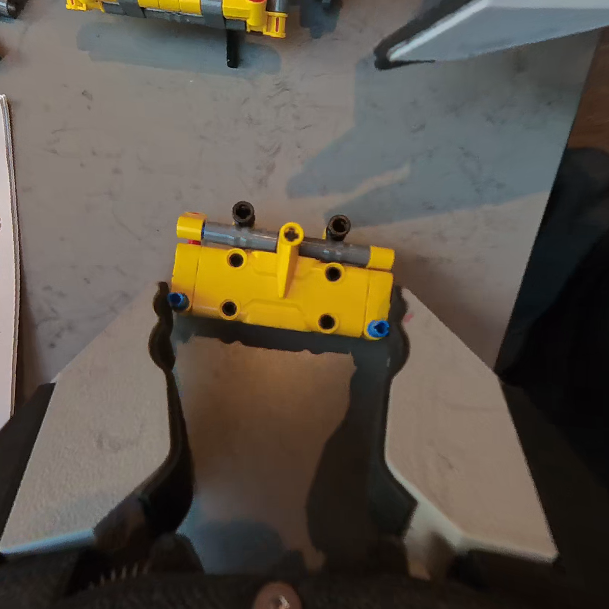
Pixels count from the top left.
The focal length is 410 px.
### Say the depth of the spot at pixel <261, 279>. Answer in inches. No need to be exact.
Roughly 5 in.

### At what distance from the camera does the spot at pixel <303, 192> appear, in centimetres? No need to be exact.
Roughly 17 cm.

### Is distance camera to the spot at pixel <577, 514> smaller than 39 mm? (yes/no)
No.

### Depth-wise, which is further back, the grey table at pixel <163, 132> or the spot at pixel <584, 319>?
The spot at pixel <584, 319>.

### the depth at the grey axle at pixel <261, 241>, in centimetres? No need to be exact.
Roughly 13 cm.

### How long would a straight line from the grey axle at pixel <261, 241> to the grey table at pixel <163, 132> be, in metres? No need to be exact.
Roughly 0.08 m.

